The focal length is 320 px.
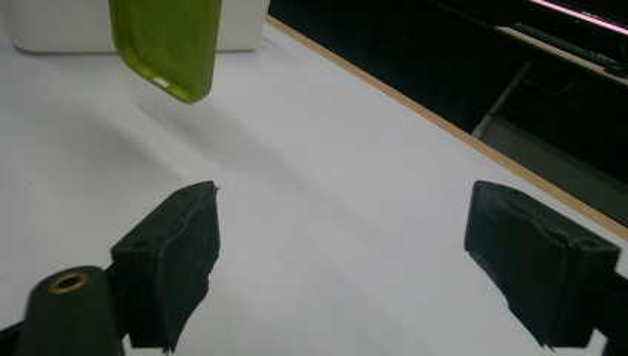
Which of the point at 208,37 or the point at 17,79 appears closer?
the point at 208,37

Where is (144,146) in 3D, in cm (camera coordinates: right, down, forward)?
(-12.5, -2.3, 23.8)

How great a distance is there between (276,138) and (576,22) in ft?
5.09

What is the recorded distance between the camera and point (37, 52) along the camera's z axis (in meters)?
0.29

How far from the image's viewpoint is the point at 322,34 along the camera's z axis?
165.3 cm

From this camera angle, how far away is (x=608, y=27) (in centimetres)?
121.8

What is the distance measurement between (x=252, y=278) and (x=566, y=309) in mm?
149

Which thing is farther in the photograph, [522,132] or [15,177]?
[522,132]

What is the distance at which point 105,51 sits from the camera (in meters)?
0.32

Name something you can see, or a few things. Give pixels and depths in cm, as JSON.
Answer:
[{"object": "case", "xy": [166, 45], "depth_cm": 20.1}]

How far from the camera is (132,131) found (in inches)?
9.68

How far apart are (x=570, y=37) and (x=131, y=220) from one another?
1.81 meters

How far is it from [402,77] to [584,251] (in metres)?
1.80

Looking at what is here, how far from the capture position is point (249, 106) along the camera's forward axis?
0.33 m

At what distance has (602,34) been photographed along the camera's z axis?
1.28 metres

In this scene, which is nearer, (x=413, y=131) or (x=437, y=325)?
(x=437, y=325)

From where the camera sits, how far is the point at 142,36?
20.7cm

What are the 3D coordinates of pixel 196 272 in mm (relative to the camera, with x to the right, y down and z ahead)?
(-28, 23, 78)
